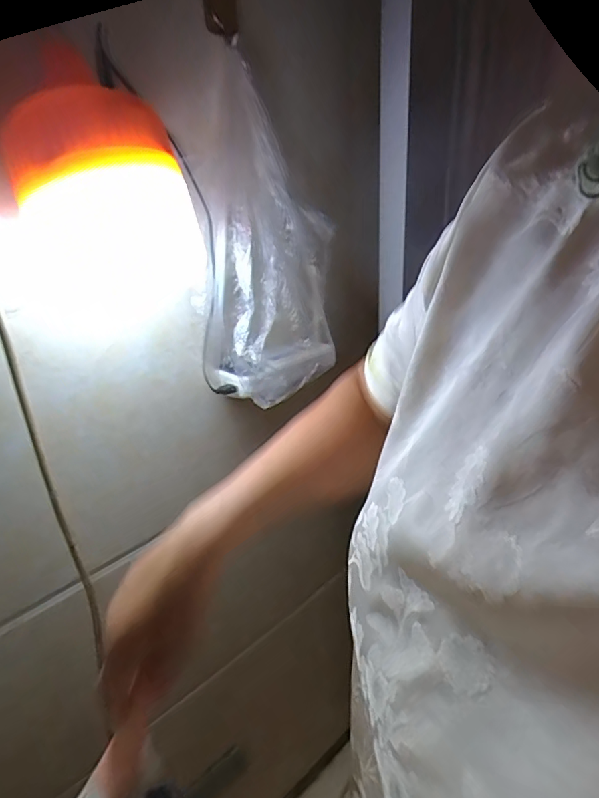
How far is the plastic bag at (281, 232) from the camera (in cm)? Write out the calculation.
Opposite edges: (236, 49), (243, 398)
Real span ≈ 36.2 cm
Span in pixels = √((243 − 236)² + (398 − 49)²) = 349 px
Focal length ≈ 480 px
Distance = focal length × real span / span in pixels = 480 × 36.2 / 349 = 49.8 cm
